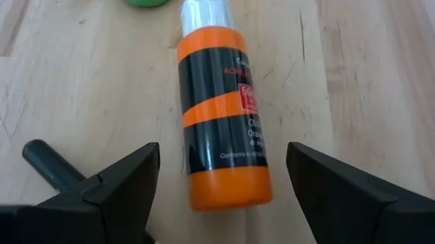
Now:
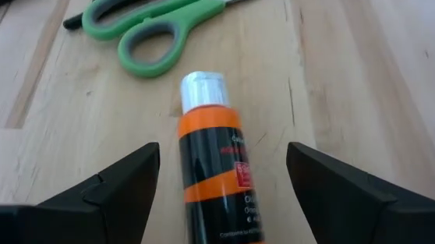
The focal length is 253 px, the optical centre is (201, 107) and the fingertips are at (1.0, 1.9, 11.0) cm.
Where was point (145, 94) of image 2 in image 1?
[142, 25]
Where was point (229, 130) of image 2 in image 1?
[234, 52]
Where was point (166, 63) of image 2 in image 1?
out of view
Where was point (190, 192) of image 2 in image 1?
[190, 114]
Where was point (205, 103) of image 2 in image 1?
[209, 24]
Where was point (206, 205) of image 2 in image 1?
[207, 126]
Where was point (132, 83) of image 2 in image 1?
[129, 13]
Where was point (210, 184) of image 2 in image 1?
[212, 104]
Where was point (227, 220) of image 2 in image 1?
[228, 141]
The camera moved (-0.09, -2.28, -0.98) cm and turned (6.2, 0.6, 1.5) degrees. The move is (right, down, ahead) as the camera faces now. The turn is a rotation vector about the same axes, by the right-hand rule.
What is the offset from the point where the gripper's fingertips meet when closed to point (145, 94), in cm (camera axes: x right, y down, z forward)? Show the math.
In image 1: (142, 25)
Lens distortion: small
With the camera's turn undone = (142, 25) rotated by (-6.2, -0.6, -1.5) degrees = (139, 56)
Disparity in y = 56 - 94 = -38 px
Pixels from centre = 56 - 107 = -51 px
Depth = (focal length * move down - pixels from centre * move ahead) / disparity = (253 * (-2.28) - (-51) * (-0.98)) / (-38) = (-576.84 - 49.98) / (-38) = -626.82 / (-38) = 16.5 cm
Right of the camera = (x - centre x) * depth / focal length = (145 - 201) * 16.5 / 253 = -3.7 cm
Down from the camera = (y - centre y) * depth / focal length = (94 - 107) * 16.5 / 253 = -0.8 cm
From the fingertips = (right, down, depth) - fingertips = (-3.7, -0.8, 16.5) - (1.0, 1.9, 11.0) = (-4.7, -2.7, 5.5) cm
Would closing now pinch that exact spot? no
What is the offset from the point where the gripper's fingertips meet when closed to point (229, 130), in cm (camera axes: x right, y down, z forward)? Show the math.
In image 1: (234, 52)
Lens distortion: small
With the camera's turn undone = (234, 52) rotated by (-6.2, -0.6, -1.5) degrees = (230, 79)
Disparity in y = 79 - 130 = -51 px
Pixels from centre = 79 - 107 = -28 px
Depth = (focal length * move down - pixels from centre * move ahead) / disparity = (253 * (-2.28) - (-28) * (-0.98)) / (-51) = (-576.84 - 27.44) / (-51) = -604.28 / (-51) = 11.8 cm
Right of the camera = (x - centre x) * depth / focal length = (229 - 201) * 11.8 / 253 = 1.3 cm
Down from the camera = (y - centre y) * depth / focal length = (130 - 107) * 11.8 / 253 = 1.1 cm
From the fingertips = (right, down, depth) - fingertips = (1.3, 1.1, 11.8) - (1.0, 1.9, 11.0) = (0.3, -0.8, 0.8) cm
Would closing now pinch that exact spot? maybe
